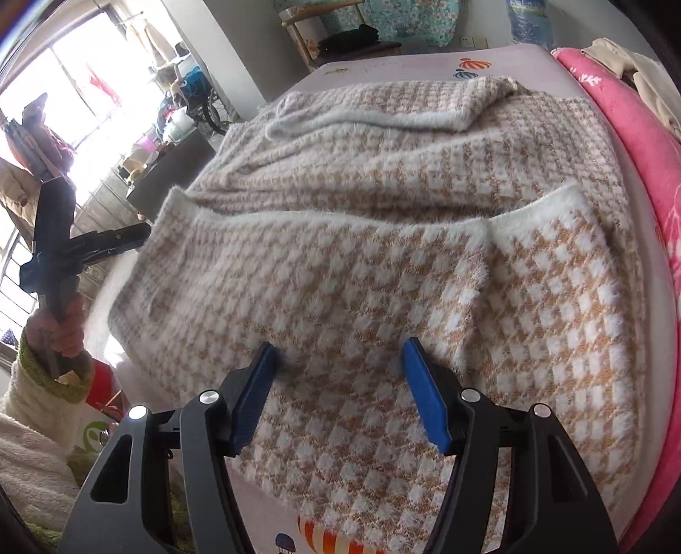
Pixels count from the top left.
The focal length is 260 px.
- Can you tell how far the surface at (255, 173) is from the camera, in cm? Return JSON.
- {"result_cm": 21.4}
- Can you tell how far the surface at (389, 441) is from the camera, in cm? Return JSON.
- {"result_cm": 9.1}
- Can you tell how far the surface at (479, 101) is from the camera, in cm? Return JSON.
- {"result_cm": 14.8}
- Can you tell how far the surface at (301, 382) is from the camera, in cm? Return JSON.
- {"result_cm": 11.0}
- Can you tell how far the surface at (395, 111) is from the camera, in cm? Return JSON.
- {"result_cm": 17.9}
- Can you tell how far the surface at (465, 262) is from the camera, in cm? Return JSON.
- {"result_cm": 11.1}
